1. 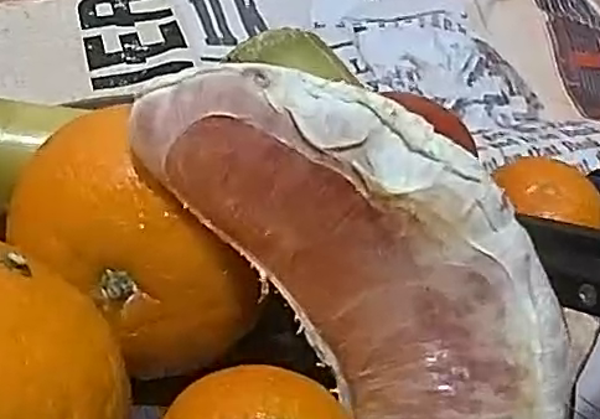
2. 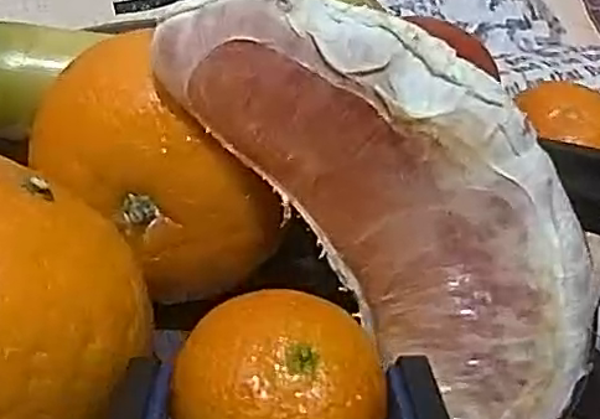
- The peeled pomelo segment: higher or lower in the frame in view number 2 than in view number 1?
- Higher.
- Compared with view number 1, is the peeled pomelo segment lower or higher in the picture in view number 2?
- Higher.
